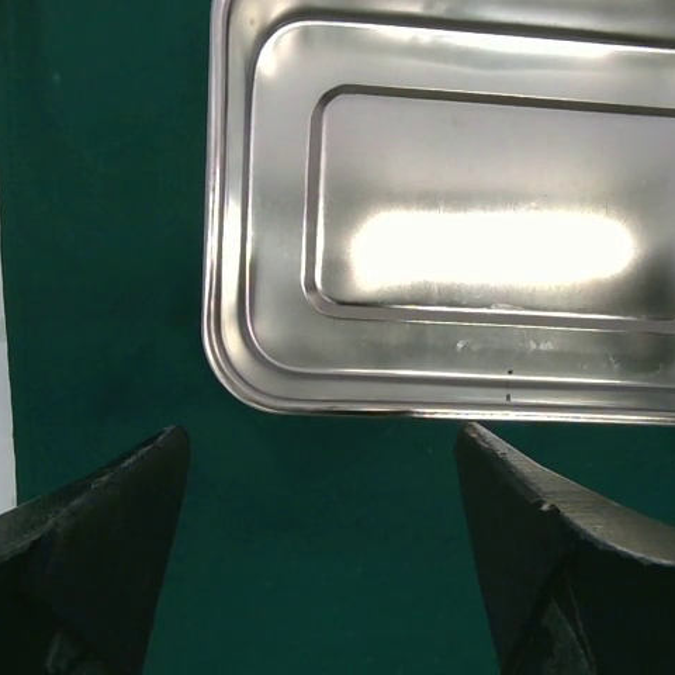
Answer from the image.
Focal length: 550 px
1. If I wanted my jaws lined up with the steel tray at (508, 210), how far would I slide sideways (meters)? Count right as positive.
0.077
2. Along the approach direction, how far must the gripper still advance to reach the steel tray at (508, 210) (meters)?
0.122
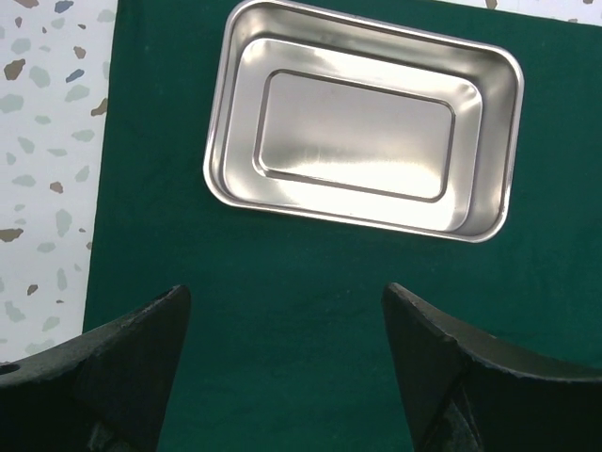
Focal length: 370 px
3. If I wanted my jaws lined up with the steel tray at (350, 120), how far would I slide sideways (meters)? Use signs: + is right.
0.048
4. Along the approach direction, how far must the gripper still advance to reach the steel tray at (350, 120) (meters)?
0.208
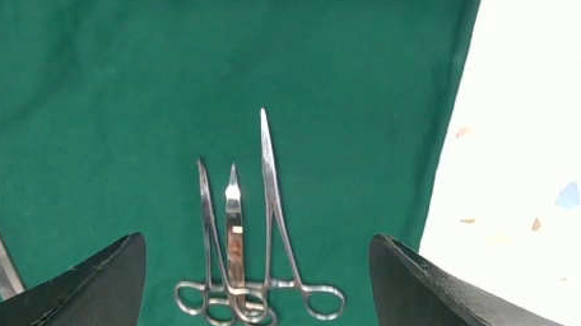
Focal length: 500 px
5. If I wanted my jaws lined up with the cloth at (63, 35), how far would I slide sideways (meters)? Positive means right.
-0.095
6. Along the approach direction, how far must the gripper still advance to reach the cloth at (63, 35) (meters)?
0.129
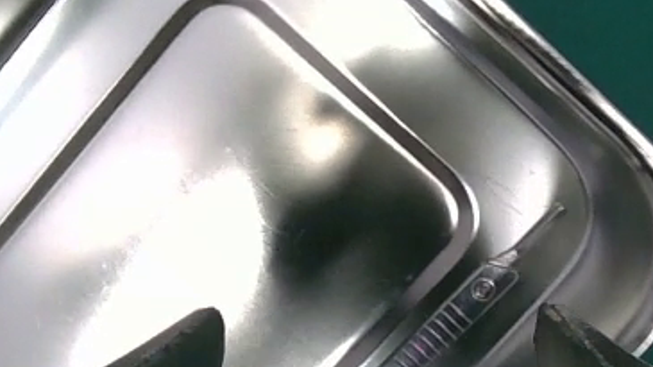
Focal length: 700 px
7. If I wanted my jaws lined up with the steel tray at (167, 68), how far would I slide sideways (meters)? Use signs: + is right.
-0.055
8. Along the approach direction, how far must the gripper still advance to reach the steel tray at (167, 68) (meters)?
0.060
